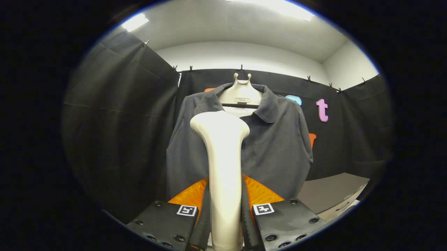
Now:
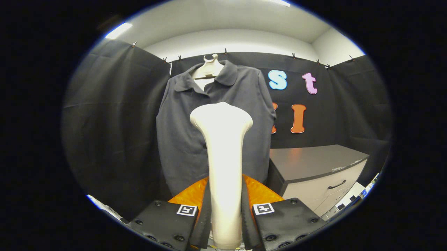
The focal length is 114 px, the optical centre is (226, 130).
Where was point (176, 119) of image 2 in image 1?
[194, 158]
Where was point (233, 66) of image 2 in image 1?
[273, 96]
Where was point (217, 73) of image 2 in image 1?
[255, 102]
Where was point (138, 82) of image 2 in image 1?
[143, 89]
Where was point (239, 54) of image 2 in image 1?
[255, 74]
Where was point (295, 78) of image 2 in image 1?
[310, 105]
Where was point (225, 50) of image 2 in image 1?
[241, 66]
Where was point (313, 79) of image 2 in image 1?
[326, 106]
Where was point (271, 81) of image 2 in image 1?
hidden
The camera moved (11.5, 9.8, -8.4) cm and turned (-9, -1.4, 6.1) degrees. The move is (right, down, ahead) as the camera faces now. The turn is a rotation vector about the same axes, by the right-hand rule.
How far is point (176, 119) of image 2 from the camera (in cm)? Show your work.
Same point in image 1: (194, 158)
Lens distortion: too large to triangulate
Depth ~ 40.5 cm
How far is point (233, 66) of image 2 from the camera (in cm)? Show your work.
Same point in image 1: (273, 96)
Lens distortion: too large to triangulate
Depth ~ 38.4 cm
